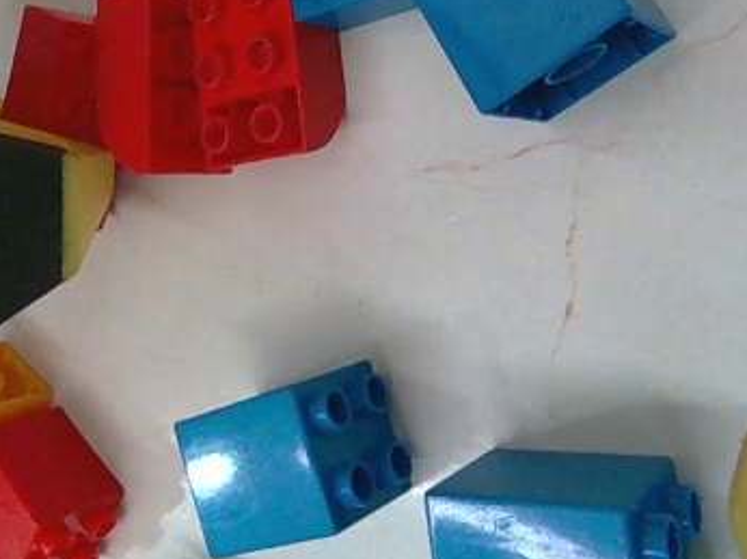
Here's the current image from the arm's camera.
If the camera were level and pointing due south, would the red block at column 35, row 499 be toward the west or east?
A: west
B: east
B
Suppose a check flags an error unless the red block at column 35, row 499 sits right of the gripper from the camera's view. Would the check pass?
A: no
B: yes
A
Which way would you flick the blue cube at column 538, row 14, right or left from the camera's view, to shrink its gap to the small blue brick at column 299, row 460?
A: right
B: left
B
Dragging the mouse pointer from the small blue brick at column 299, row 460 to the blue cube at column 538, row 14 in this image, which way would it move, left or right?
A: right
B: left
A
